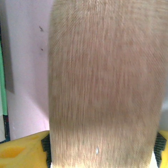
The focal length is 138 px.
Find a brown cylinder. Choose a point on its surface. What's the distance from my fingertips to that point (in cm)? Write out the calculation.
Where the fingertips would meet: at (104, 137), depth ≈ 9.3 cm
Brown cylinder: at (110, 87), depth ≈ 6.8 cm
Forward = object depth - fingertip depth = 6.8 - 9.3 = -2.5 cm
Right of the fingertips ≈ 0.3 cm
Down from the fingertips ≈ -3.4 cm
Total distance = sqrt(forward^2 + right^2 + down^2) = sqrt((-2.5)^2 + 0.3^2 + (-3.4)^2) = 4.2 cm
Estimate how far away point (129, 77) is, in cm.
6.7
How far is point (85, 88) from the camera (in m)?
0.069
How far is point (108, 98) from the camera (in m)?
0.069
